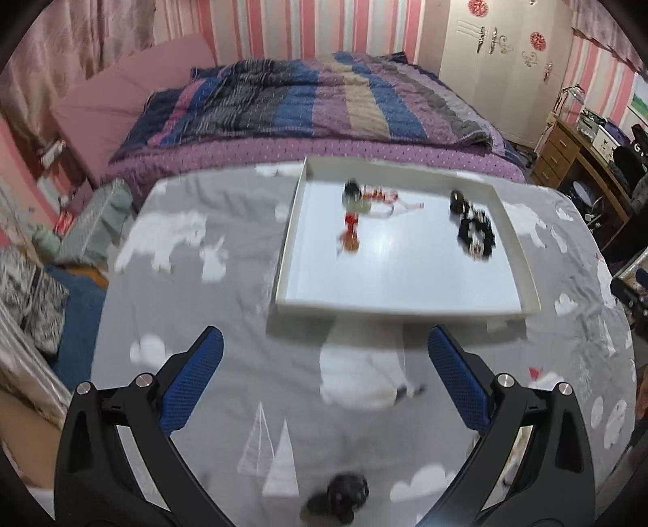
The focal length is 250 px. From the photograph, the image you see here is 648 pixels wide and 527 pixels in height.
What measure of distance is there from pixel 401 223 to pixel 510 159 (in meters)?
1.111

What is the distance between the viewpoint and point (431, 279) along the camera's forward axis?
0.288m

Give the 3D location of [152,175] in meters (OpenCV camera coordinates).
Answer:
(-0.775, -0.378, 0.896)

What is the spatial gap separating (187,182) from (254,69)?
1428mm

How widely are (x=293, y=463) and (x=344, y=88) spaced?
5.122ft

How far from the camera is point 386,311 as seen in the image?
0.229 m

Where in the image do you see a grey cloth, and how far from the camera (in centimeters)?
[211, 292], 27.2 centimeters

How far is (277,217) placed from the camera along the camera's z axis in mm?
335

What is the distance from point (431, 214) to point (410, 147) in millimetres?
718

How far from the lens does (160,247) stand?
30.5cm

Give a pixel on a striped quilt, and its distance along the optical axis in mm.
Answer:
(292, 106), 1028 mm

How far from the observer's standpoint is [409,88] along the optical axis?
125.9 cm

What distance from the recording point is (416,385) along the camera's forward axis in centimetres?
22.0

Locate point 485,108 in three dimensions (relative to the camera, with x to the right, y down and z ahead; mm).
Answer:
(1633, -1518, 1787)

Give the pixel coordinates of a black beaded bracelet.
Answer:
(476, 237)

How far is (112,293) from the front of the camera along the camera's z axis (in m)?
0.259

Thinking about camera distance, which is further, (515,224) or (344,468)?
(515,224)

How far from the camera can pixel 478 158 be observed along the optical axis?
918mm

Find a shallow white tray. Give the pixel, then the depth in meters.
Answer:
[284, 260], 0.260 meters

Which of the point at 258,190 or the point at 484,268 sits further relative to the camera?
the point at 258,190

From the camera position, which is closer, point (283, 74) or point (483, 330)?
point (483, 330)
